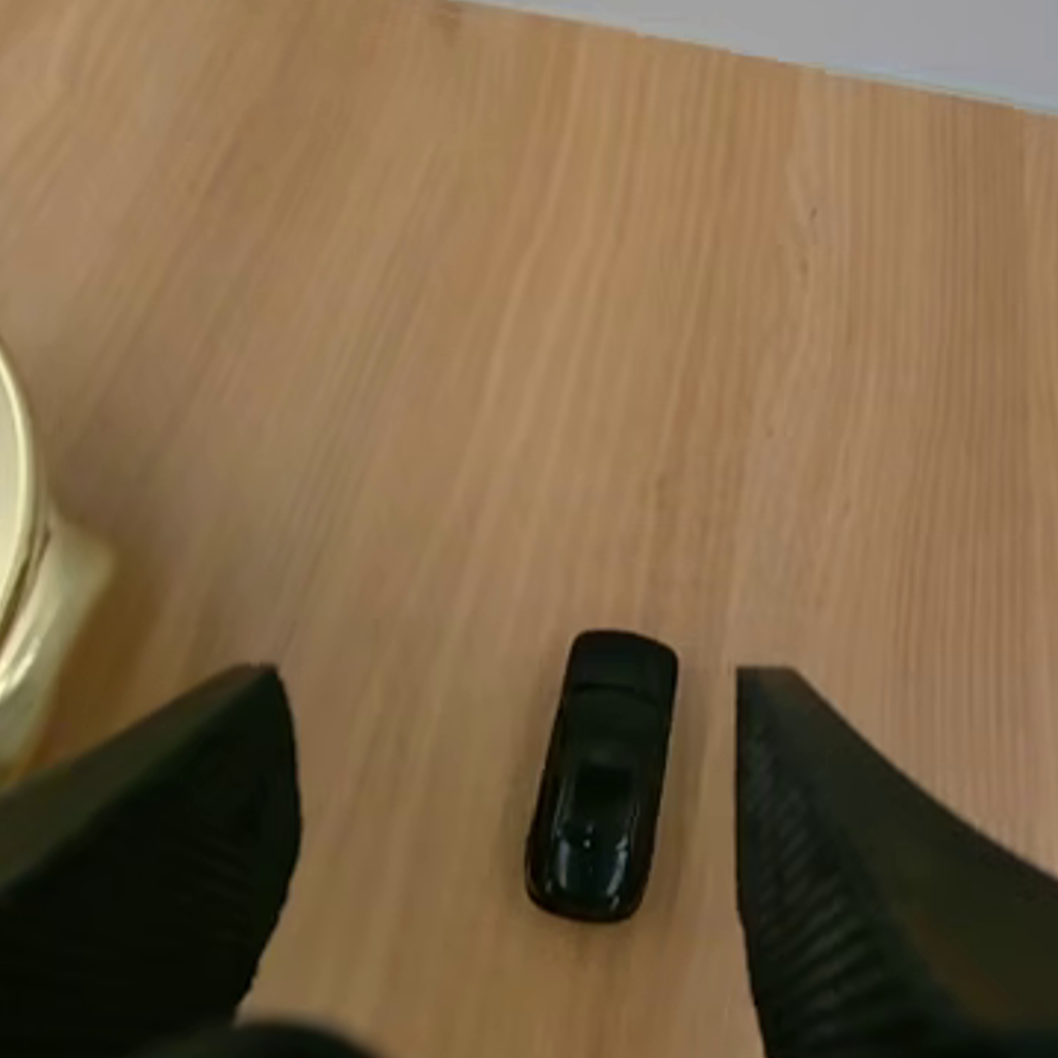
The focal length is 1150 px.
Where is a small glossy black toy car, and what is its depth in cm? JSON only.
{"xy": [599, 791], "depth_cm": 25.4}
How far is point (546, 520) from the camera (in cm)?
31.3
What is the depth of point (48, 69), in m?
0.384
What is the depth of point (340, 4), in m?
0.415
